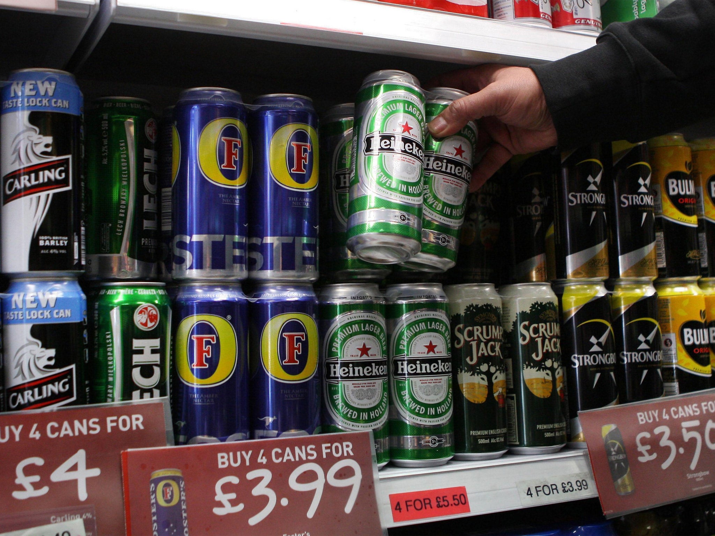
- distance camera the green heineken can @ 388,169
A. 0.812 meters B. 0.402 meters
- A
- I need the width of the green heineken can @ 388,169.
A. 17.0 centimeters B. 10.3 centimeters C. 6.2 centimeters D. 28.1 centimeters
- C
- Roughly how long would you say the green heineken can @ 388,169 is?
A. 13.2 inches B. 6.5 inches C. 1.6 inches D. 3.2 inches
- B
